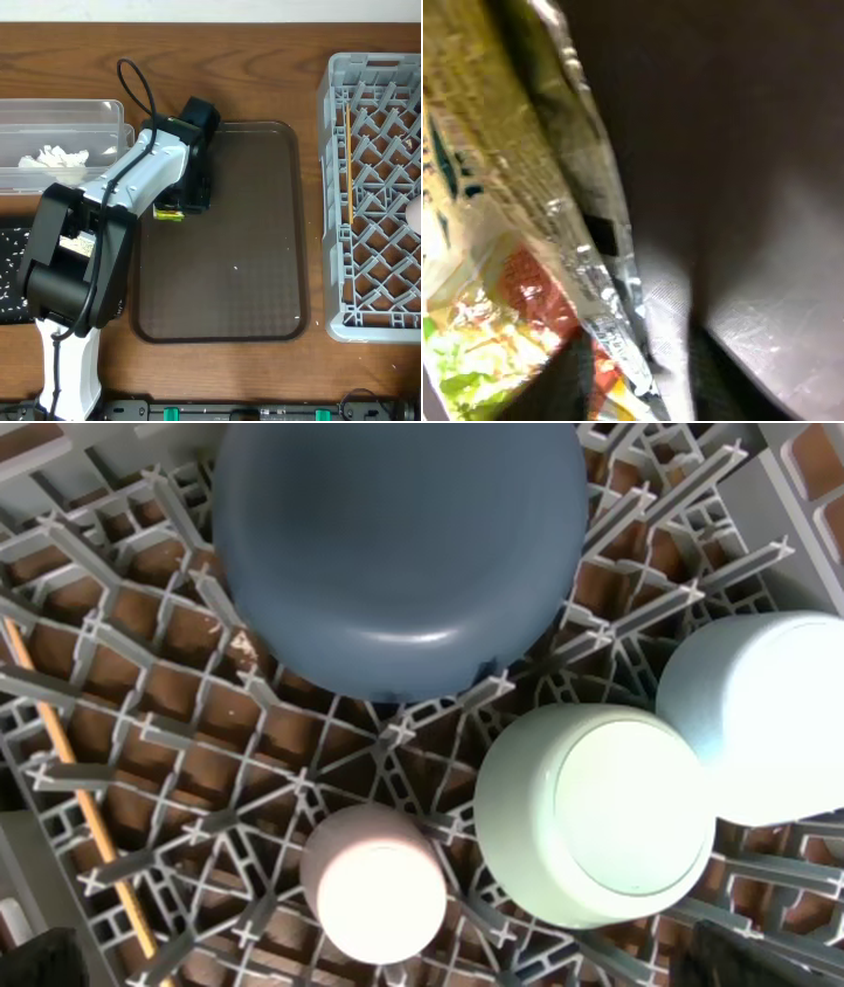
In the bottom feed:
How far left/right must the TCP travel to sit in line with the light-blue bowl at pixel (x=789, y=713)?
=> right by 20.3 centimeters
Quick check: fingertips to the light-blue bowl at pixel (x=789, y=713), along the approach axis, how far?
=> 20.5 centimeters
